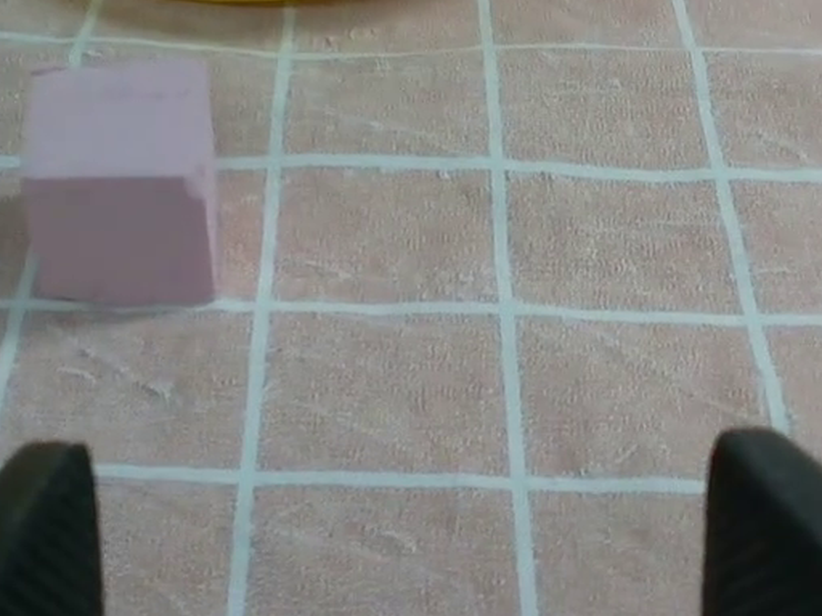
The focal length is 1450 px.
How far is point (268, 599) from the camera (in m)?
0.240
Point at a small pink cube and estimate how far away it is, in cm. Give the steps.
Location: (121, 135)
Opposite edges: (116, 64), (123, 305)
Span in the image = sqrt((123 - 116)**2 + (305 - 64)**2) = 241 px
Physical span ~ 4.7 cm
Depth = focal length * physical span / span in the image = 1450 * 4.7 / 241 = 28.3 cm
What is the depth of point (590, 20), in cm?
35.6
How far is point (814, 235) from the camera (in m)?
0.302
